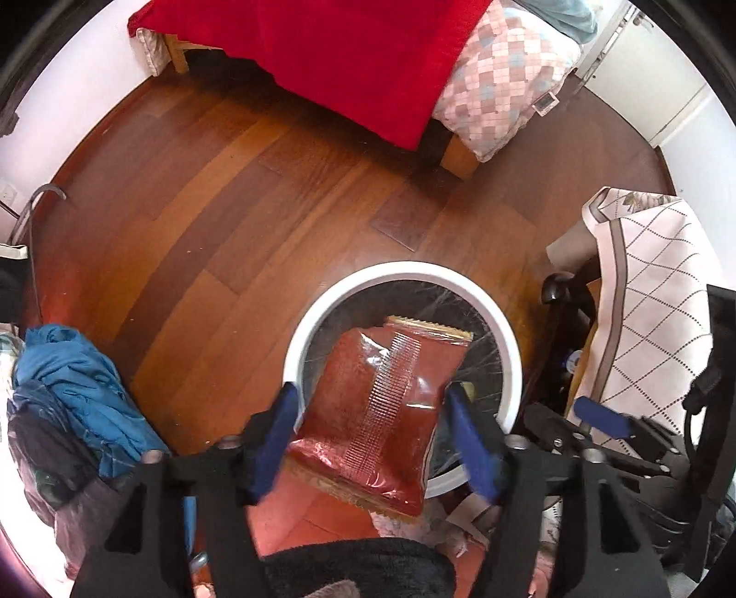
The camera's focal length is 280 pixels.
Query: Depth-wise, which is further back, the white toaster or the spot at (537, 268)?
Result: not in the image
